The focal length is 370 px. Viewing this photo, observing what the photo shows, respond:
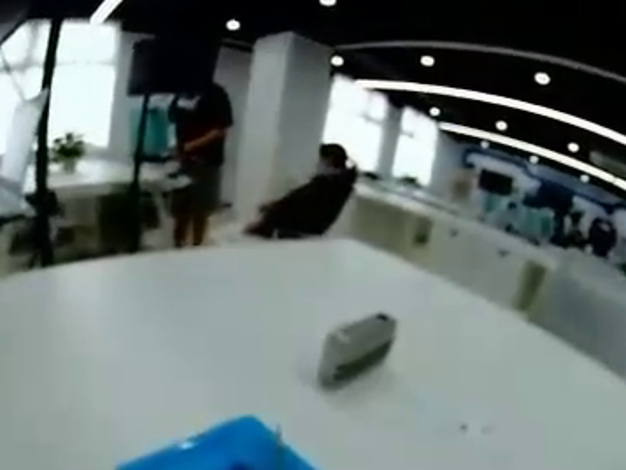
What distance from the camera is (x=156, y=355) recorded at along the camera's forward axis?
0.398 metres

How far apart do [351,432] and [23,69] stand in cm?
415.6

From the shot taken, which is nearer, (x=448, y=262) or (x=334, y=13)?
(x=448, y=262)

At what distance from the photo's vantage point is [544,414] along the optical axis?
42.6 centimetres

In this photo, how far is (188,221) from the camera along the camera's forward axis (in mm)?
2384

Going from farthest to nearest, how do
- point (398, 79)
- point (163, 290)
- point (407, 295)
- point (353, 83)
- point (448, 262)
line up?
1. point (353, 83)
2. point (398, 79)
3. point (448, 262)
4. point (407, 295)
5. point (163, 290)

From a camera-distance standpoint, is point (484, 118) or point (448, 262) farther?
point (484, 118)

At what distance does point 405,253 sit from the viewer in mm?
3747

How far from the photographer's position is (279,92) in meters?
3.688

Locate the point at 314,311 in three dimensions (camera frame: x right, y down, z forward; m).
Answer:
(0.003, 0.126, 0.607)

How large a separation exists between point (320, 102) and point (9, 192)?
383.6 cm

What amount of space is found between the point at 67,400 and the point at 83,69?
4.151m

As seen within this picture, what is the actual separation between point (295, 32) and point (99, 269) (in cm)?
370.9

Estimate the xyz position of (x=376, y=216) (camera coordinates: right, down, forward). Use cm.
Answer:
(58.9, -18.5, 346.0)

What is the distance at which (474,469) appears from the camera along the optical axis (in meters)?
0.305

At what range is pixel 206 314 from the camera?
52.3 cm

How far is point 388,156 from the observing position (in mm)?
5859

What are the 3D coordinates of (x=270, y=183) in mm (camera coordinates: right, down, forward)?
(-430, -555, 3901)

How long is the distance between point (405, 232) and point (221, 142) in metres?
2.095

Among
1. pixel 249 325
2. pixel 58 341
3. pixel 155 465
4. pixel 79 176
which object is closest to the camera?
pixel 155 465

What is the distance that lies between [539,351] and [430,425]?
43.9 centimetres

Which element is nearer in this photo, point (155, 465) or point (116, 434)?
point (155, 465)

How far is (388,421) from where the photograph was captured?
14.23 inches
